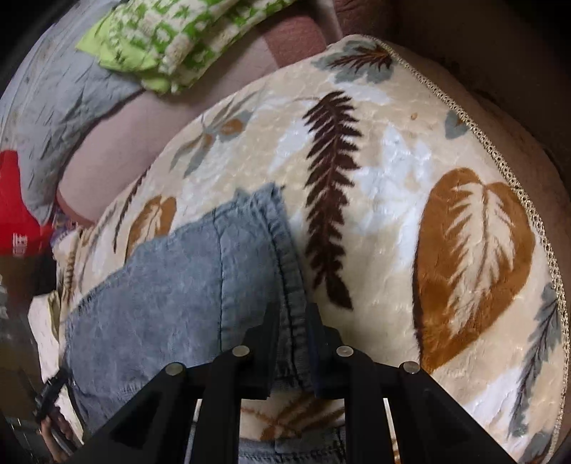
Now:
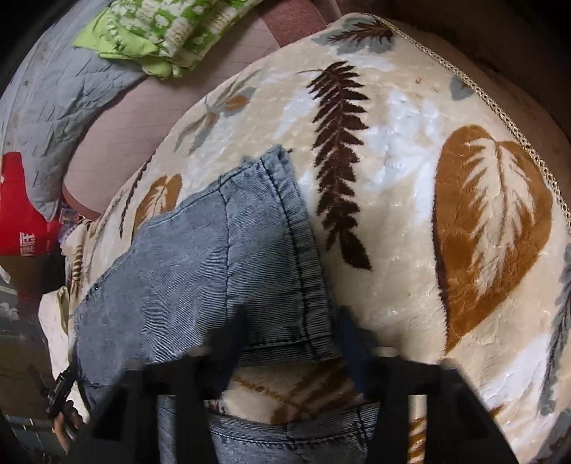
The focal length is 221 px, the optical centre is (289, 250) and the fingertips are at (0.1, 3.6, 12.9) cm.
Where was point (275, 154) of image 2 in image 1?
[268, 194]
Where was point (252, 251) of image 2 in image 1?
[245, 287]
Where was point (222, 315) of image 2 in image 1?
[216, 346]
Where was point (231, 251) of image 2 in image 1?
[224, 284]
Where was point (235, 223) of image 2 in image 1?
[229, 257]
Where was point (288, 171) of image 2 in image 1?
[280, 210]
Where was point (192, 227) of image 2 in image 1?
[187, 256]
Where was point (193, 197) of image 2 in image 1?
[188, 226]
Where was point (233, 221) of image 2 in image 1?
[226, 255]
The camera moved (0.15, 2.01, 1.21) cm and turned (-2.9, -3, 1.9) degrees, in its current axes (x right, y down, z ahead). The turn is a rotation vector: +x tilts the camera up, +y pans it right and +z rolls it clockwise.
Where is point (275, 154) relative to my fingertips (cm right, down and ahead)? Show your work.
Match in image 1: (268, 194)
Lens distortion: too large to triangulate
Depth ≈ 17.8 cm
Right of the camera ≈ -1.2 cm
Down from the camera ≈ -8.4 cm
From the fingertips = (right, down, depth) − fingertips = (-1.2, -8.4, 17.8) − (0.1, 3.6, 12.9) = (-1.3, -12.0, 4.9) cm
Would closing now pinch that exact spot? no
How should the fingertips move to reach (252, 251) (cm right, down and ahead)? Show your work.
Match in image 1: (245, 287)
Lens distortion: small
Corrected for the turn = (245, 287) rotated by (2.9, 3, -1.9) degrees = (258, 277)
Disparity in y = 277 − 251 = 26 px
Pixels from centre = 277 − 250 = 27 px
Depth = (focal length × move down − pixels from centre × move ahead) / disparity = (221 × 2.01 − 27 × 1.21) / 26 = (444.21 − 32.67) / 26 = 411.54 / 26 = 15.8 cm
Right of the camera = (x − centre x) × depth / focal length = (252 − 289) × 15.8 / 221 = -2.6 cm
Down from the camera = (y − centre y) × depth / focal length = (251 − 250) × 15.8 / 221 = 0.1 cm
From the fingertips = (right, down, depth) − fingertips = (-2.6, 0.1, 15.8) − (0.1, 3.6, 12.9) = (-2.7, -3.5, 2.9) cm
Would closing now pinch that exact spot? no
